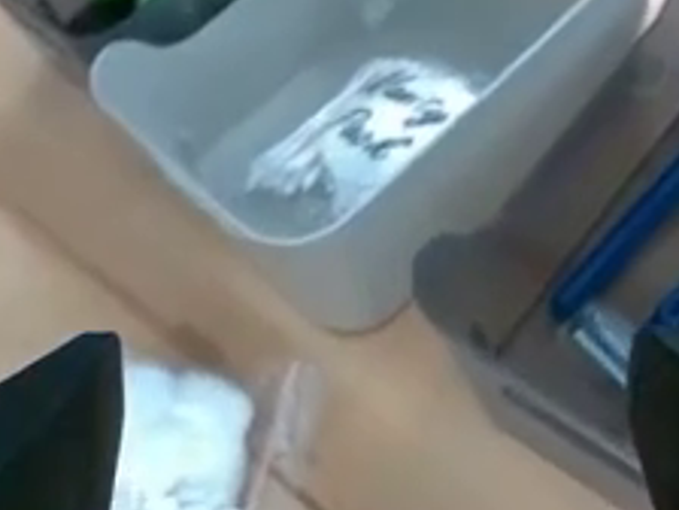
1. In this image, is pixel (525, 280) over 900mm away from the camera? Yes or no?
No.
2. In this image, is pixel (377, 89) over 600mm away from the camera? Yes or no?
No.
3. In this image, is pixel (535, 317) over 200mm away from the camera? Yes or no?
Yes.
